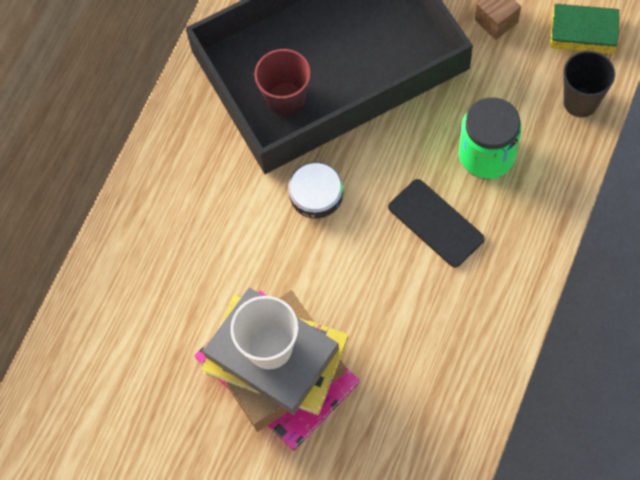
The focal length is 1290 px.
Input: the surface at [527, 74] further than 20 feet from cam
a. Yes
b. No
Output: b. No
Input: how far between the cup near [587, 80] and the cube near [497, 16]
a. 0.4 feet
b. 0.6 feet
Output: b. 0.6 feet
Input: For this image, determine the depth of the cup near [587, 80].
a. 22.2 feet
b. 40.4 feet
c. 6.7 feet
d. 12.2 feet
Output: c. 6.7 feet
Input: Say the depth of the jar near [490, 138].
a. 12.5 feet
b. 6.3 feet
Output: b. 6.3 feet
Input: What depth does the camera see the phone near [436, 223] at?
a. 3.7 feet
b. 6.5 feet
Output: b. 6.5 feet
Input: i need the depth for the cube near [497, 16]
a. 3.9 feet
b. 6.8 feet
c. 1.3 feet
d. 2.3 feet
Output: b. 6.8 feet
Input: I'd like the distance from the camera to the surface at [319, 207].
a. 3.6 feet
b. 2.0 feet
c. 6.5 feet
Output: c. 6.5 feet
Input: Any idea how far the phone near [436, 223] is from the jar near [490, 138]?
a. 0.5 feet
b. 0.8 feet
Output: a. 0.5 feet
